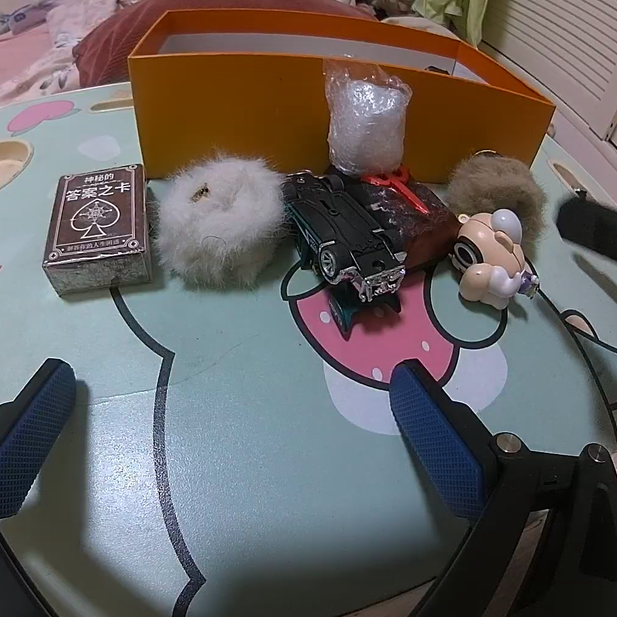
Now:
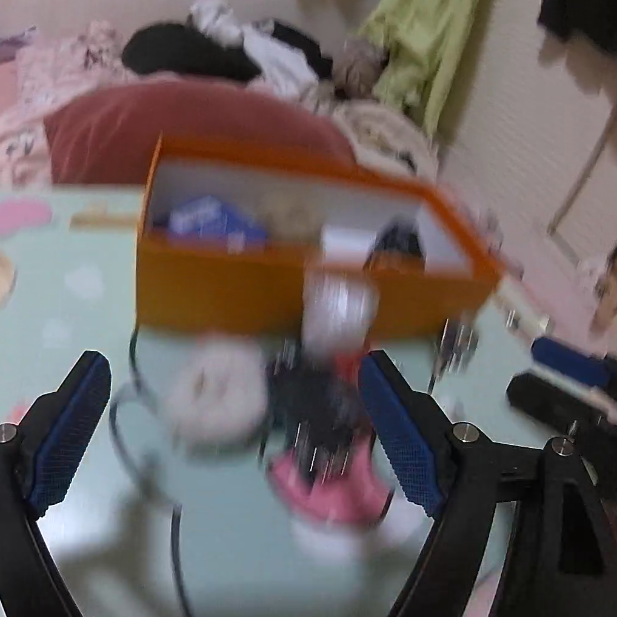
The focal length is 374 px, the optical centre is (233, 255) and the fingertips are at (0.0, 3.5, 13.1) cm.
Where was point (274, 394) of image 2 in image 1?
[294, 208]
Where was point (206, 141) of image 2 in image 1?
[220, 6]
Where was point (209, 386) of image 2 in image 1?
[213, 195]
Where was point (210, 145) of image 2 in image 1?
[225, 9]
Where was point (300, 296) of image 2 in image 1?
[325, 104]
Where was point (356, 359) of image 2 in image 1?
[393, 173]
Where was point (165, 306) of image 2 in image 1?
[169, 137]
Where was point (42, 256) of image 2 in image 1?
[59, 135]
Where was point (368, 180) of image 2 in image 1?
[397, 33]
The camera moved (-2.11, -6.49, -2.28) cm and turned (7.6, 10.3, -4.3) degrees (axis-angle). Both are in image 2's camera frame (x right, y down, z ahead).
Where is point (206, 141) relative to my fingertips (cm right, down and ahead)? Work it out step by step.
Same point in image 1: (220, 6)
Lens distortion: too large to triangulate
Estimated depth: about 26.9 cm
Right of the camera: about -2.0 cm
Down from the camera: about -8.5 cm
From the fingertips = (right, down, depth) - fingertips = (-2.0, -8.5, 26.9) - (0.0, 3.5, 13.1) = (-2.0, -12.0, 13.8) cm
Is that point where the fingertips would close? no
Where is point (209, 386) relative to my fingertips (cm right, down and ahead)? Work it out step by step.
Same point in image 1: (213, 195)
Lens distortion: small
With the camera's turn undone = (213, 195) rotated by (-7.6, -10.3, 4.3) degrees = (148, 240)
Parallax in y = 240 - 386 = -146 px
Pixels from centre = 240 - 255 = -15 px
Depth = (focal length * move down - pixels from centre * move ahead) / parallax = (374 * (-6.49) - (-15) * (-2.28)) / (-146) = (-2427.26 - 34.2) / (-146) = -2461.46 / (-146) = 16.9 cm
Right of the camera: about -1.1 cm
Down from the camera: about 6.1 cm
From the fingertips = (right, down, depth) - fingertips = (-1.1, 6.1, 16.9) - (0.0, 3.5, 13.1) = (-1.1, 2.6, 3.8) cm
Is that point where the fingertips would close? no
